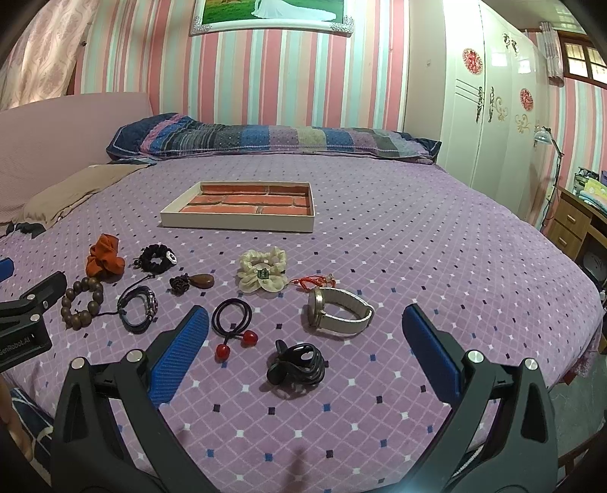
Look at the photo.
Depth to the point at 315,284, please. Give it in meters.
Somewhere near 0.319 m.
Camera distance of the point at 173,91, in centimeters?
It's about 150.4 cm away.
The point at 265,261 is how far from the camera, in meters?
0.336 m, roughly.
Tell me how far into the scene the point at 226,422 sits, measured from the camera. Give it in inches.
Looks like 6.4 in.
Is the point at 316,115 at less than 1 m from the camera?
No.
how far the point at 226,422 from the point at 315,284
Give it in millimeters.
roughly 211 mm
